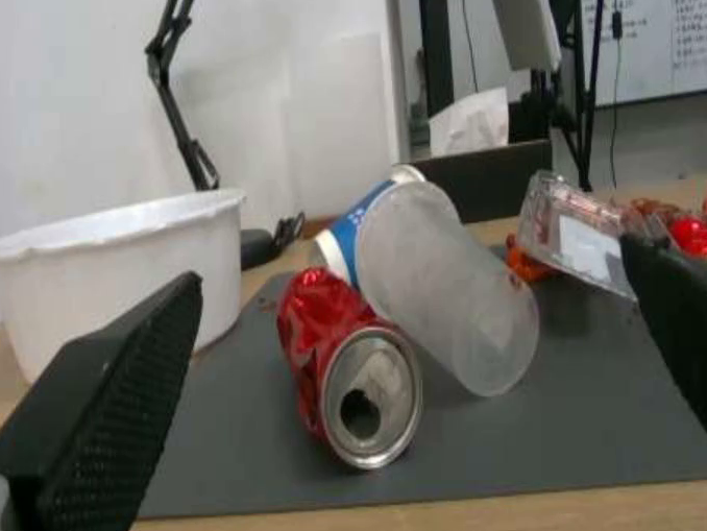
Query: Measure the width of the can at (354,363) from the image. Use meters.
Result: About 0.064 meters, judging by the image.
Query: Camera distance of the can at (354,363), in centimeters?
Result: Roughly 24.8 centimeters from the viewpoint.
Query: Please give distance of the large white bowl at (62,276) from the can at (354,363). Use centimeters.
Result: Close to 24.1 centimeters.
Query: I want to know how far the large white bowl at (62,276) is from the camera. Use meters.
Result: I'd say 0.363 meters.
